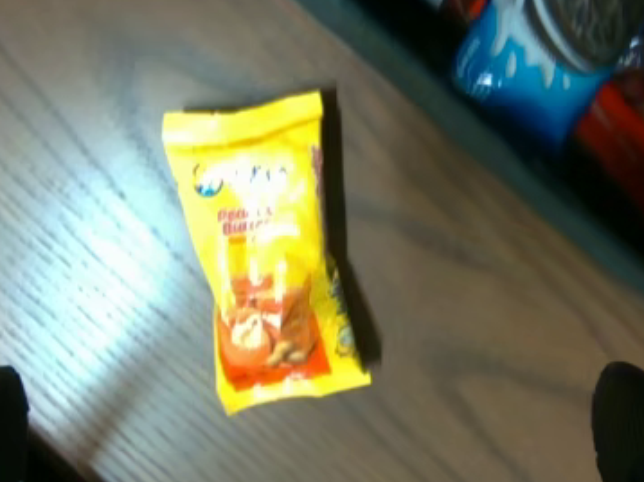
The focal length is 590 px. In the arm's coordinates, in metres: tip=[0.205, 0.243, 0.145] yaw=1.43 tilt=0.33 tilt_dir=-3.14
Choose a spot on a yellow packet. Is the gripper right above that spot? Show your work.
Yellow packet: at (268, 252)
Spot straight below the gripper: (321, 250)
Gap right in the image ≈ -0.020 m
Gap up in the image ≈ -0.001 m
Image right, in the arm's axes = (cos(yaw), sin(yaw)) = (cos(1.43), sin(1.43)) = (0.140, 0.990)
Image up, in the arm's axes = (-sin(yaw), cos(yaw)) = (-0.990, 0.140)
Move = gap right × image right + gap up × image up = -0.020 × (0.140, 0.990) + (-0.001) × (-0.990, 0.140) = (-0.002, -0.020) m
Goal = tip + move = (0.205, 0.243) + (-0.002, -0.020) = (0.203, 0.223) m
Length of the move = √((-0.002)² + (-0.020)²) = 0.02010 m
Lined up (within 0.02 m)? 0.02010 ≥ 0.02, so no
